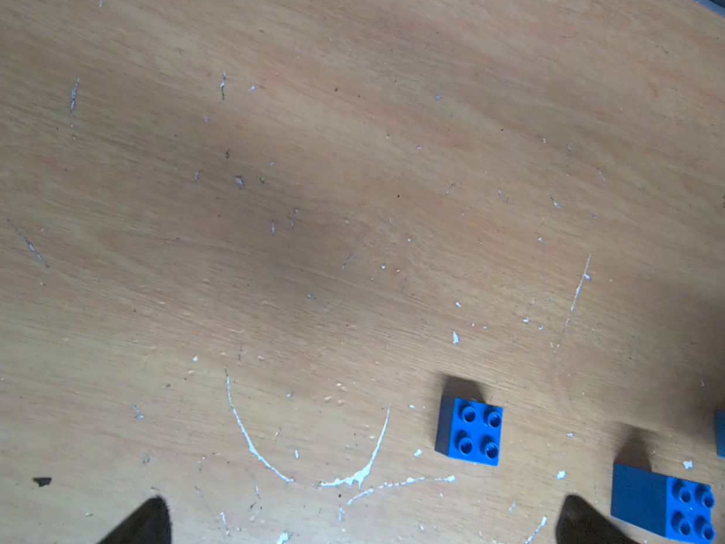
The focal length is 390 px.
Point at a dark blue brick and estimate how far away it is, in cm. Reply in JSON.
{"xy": [468, 435], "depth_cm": 23.3}
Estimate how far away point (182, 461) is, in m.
0.22
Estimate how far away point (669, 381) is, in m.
0.29
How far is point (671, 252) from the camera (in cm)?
31.3
